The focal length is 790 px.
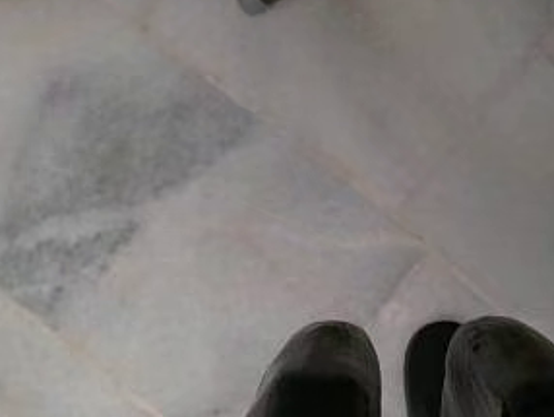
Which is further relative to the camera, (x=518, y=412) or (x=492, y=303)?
(x=492, y=303)

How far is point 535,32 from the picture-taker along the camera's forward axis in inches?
26.31

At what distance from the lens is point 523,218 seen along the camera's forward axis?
0.651m

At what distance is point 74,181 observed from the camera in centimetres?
70.5

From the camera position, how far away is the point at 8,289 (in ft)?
2.290

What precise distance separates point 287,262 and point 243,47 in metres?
0.189

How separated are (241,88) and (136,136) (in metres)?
0.099

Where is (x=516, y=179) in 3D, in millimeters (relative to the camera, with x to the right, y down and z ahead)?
(202, -24, 656)

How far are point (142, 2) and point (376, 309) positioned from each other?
1.098 feet

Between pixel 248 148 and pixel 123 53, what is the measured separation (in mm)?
139

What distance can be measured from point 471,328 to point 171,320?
23.48 inches

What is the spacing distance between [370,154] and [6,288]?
0.333 metres

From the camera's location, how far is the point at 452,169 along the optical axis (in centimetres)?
66.3

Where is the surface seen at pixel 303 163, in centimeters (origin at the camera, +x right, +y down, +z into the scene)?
(2.4, -3.7, 68.0)

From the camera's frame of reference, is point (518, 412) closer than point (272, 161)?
Yes

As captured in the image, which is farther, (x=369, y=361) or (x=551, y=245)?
(x=551, y=245)

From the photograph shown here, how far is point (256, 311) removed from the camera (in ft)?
2.191

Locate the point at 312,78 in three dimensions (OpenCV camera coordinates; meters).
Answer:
(0.032, -0.109, 0.689)

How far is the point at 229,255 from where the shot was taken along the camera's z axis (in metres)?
0.678

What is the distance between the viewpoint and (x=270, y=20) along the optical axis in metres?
0.701

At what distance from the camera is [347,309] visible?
65.8 cm
